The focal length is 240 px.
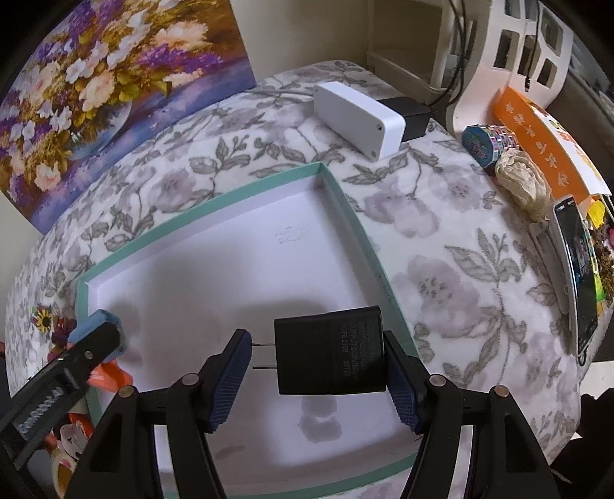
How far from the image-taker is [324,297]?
0.546ft

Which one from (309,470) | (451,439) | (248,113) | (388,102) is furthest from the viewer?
(248,113)

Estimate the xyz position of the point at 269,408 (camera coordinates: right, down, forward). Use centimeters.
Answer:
(-2.9, 9.6, 14.3)

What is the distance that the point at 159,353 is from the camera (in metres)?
0.162

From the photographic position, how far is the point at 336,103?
0.196 m

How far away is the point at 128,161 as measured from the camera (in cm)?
27.0

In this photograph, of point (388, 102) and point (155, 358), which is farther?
point (388, 102)

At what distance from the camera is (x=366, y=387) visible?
0.094 m

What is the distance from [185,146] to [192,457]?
32.4 cm

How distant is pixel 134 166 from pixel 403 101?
0.376 m

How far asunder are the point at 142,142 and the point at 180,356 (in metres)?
0.359

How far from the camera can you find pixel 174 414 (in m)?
0.053

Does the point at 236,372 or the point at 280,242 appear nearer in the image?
the point at 236,372

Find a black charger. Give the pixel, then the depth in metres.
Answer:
(330, 353), 0.100 metres

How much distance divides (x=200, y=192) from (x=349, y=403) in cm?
23.5

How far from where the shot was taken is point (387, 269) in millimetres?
172

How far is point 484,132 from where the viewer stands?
0.177 m

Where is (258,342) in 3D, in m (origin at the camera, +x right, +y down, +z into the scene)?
(-0.038, 0.052, 0.160)
